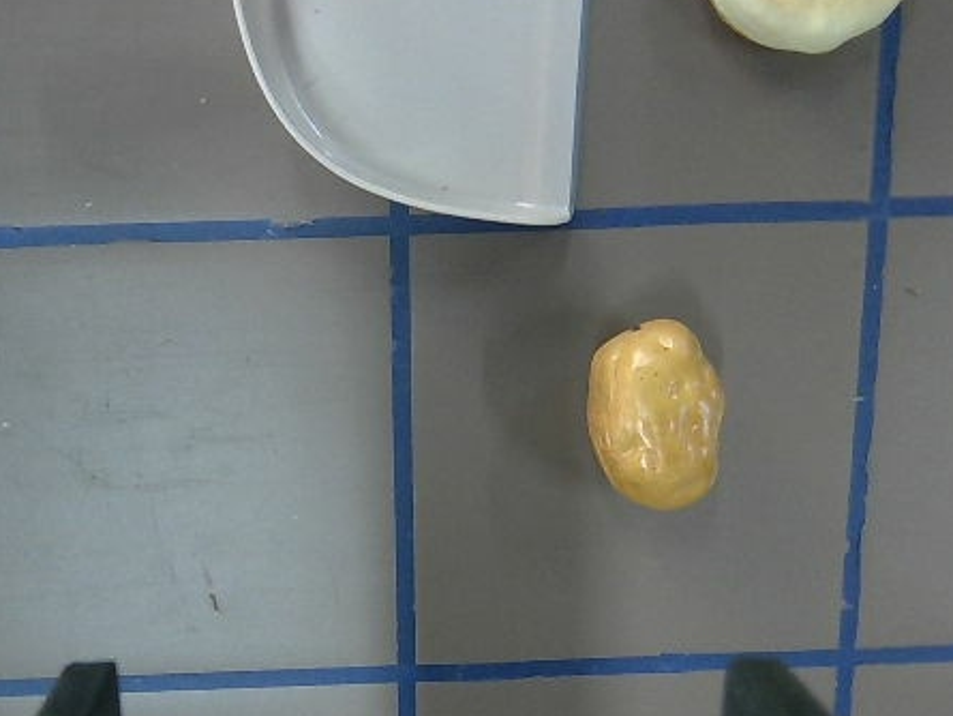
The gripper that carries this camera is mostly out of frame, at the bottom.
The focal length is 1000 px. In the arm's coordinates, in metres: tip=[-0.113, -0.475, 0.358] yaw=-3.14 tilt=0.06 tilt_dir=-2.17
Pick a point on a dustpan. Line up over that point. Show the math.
Dustpan: pixel (414, 58)
Going straight down, the gripper lands at: (365, 409)
Gap right in the picture ≈ 0.025 m
Gap up in the picture ≈ 0.170 m
Picture right, in the arm's axes = (cos(yaw), sin(yaw)) = (cos(-3.14), sin(-3.14)) = (-1.000, -0.002)
Picture up, in the arm's axes = (-sin(yaw), cos(yaw)) = (0.002, -1.000)
Move = gap right × picture right + gap up × picture up = 0.025 × (-1.000, -0.002) + 0.170 × (0.002, -1.000) = (-0.025, -0.170) m
New position = tip + move = (-0.113, -0.475) + (-0.025, -0.170) = (-0.138, -0.645) m
Distance to move = √((-0.025)² + (-0.170)²) = 0.172 m
Lined up before the move (within 0.02 m)? 0.172 ≥ 0.02, so no
